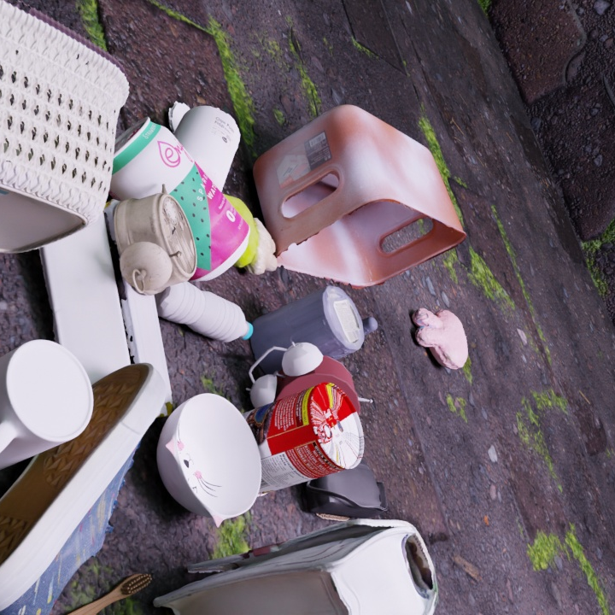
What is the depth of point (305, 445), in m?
0.741
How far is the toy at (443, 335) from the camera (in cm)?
126.4
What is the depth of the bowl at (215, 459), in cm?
72.4
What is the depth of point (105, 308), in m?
0.684
